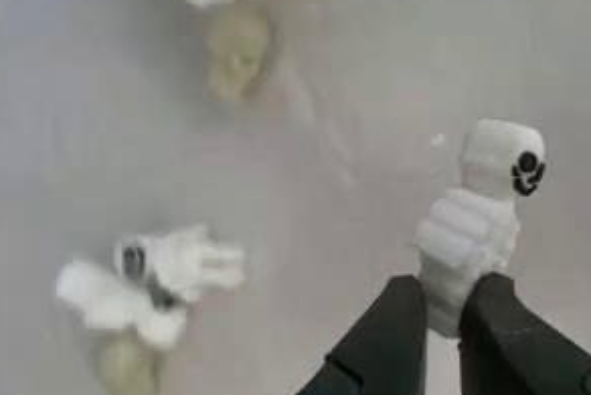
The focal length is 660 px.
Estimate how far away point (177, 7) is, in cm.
17.8
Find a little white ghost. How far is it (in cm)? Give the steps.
Location: (466, 233)
Edges: (436, 203), (513, 246)
Apparent size = √((513 − 436)² + (246 − 203)²) = 88 px
Real size ≈ 1.5 cm
Distance = focal length × real size / apparent size = 660 × 1.5 / 88 = 11.2 cm
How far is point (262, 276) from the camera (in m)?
0.181
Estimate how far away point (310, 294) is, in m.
0.179
